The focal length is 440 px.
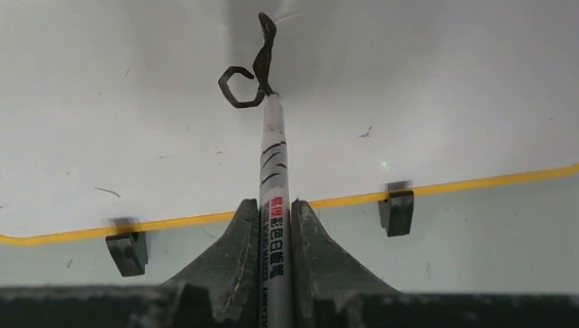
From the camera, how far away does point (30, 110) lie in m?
0.187

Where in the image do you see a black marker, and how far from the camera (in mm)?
(275, 189), 135 mm

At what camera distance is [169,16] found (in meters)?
0.167

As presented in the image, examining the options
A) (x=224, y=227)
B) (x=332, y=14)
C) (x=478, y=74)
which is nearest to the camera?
(x=332, y=14)

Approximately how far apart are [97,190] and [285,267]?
0.547ft

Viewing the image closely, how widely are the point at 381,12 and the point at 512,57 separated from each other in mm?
67

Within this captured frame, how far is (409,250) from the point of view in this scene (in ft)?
0.878

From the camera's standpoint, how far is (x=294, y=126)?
21.1 cm

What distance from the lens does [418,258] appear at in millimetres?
268

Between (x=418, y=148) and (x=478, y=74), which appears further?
(x=418, y=148)

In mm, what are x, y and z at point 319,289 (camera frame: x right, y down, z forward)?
(5, 21, 76)

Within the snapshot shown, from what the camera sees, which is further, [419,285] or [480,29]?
[419,285]

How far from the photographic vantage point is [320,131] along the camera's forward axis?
215 mm

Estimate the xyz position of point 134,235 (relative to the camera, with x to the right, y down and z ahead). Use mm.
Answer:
(-87, 40, 246)

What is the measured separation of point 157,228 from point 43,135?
0.296 ft

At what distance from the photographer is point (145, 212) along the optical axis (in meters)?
0.238

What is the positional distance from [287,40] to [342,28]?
0.023 metres

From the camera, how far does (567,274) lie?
27.0 cm
